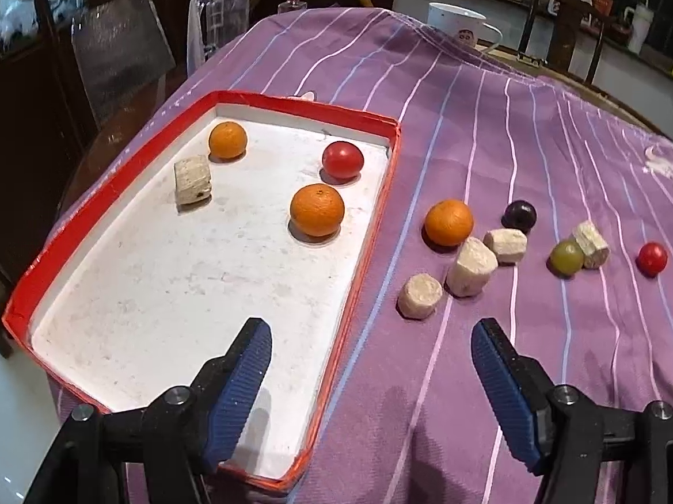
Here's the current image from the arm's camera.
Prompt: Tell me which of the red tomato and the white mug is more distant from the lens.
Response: The white mug

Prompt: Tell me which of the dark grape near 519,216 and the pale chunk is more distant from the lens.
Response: The dark grape

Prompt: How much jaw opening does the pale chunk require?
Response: 2.4 cm

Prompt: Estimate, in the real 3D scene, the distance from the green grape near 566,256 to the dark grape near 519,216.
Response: 5.2 cm

